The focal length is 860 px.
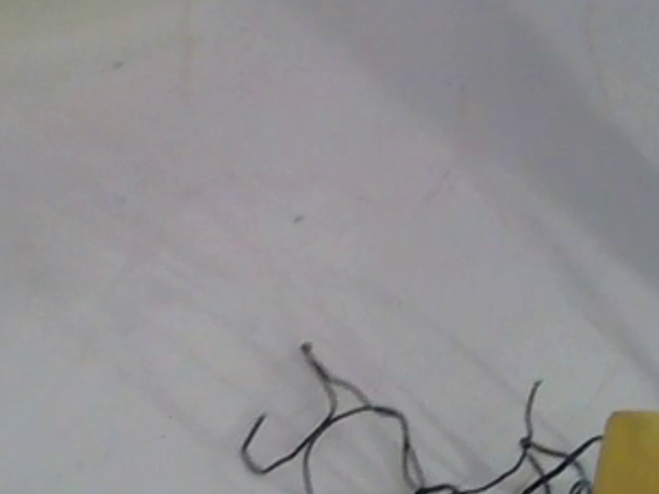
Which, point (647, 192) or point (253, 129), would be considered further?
point (647, 192)

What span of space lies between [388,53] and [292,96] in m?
0.072

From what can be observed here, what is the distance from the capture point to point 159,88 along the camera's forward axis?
420mm

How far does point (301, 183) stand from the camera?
431mm

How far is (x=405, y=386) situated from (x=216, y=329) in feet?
0.307

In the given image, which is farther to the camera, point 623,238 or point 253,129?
point 623,238

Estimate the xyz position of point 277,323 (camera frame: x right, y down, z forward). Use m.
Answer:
(-0.024, 0.034, 0.399)

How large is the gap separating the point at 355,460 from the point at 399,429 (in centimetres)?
2.6

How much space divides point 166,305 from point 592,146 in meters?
0.281

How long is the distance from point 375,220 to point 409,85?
91mm

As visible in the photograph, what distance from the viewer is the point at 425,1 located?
1.682 ft

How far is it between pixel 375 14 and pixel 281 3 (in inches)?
2.31

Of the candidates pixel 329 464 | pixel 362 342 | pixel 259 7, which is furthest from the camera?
pixel 259 7

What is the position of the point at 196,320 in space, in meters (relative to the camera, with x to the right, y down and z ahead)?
(-0.059, 0.032, 0.385)

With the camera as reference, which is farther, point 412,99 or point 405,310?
point 412,99

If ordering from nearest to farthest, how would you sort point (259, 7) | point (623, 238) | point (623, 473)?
point (623, 473), point (259, 7), point (623, 238)

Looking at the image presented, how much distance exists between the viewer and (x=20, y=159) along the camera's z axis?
0.379 m

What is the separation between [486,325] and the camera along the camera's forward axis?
44.2cm

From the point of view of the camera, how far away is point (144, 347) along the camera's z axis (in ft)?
1.219

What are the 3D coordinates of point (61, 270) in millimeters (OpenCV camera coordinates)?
(-116, 10, 369)

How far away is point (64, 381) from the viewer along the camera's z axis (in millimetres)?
354

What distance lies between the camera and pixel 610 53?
0.557 meters

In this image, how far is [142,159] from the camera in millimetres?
403
